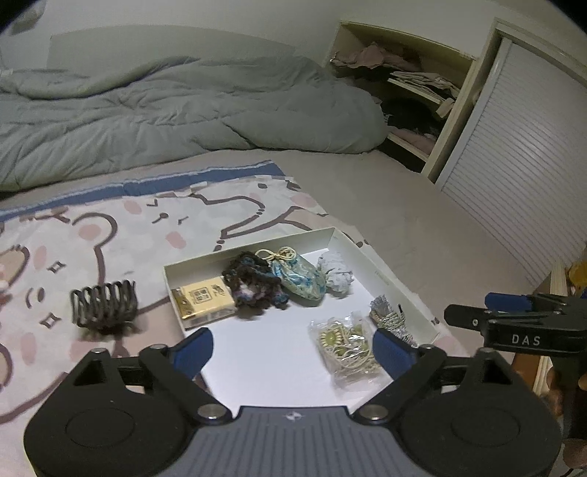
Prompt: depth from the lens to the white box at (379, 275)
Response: 445 mm.

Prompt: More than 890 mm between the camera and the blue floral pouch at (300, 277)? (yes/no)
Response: No.

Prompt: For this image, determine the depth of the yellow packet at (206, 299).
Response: 344 mm.

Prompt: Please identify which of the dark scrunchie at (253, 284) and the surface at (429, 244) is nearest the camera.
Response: The dark scrunchie at (253, 284).

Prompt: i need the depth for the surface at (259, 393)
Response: 295 mm.

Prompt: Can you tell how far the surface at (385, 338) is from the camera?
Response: 122 mm.

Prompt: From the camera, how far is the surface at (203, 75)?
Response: 791 mm.

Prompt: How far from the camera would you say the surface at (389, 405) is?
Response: 62 mm.

